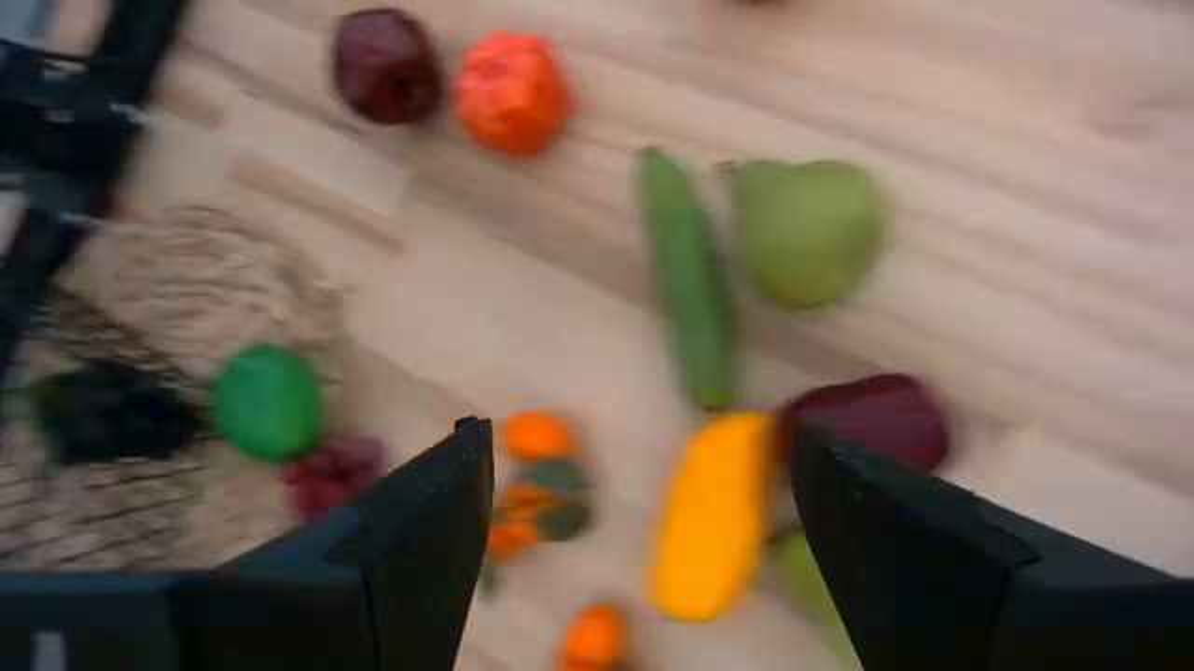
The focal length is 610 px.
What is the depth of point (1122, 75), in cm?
32.0
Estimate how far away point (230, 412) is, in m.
0.386
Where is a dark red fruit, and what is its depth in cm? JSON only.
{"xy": [387, 73], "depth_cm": 39.6}
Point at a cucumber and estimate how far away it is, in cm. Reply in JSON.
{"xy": [691, 280], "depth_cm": 34.7}
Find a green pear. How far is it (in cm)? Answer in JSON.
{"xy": [806, 204], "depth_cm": 29.6}
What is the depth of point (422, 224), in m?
0.446
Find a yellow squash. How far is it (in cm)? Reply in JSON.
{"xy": [711, 539], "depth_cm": 31.1}
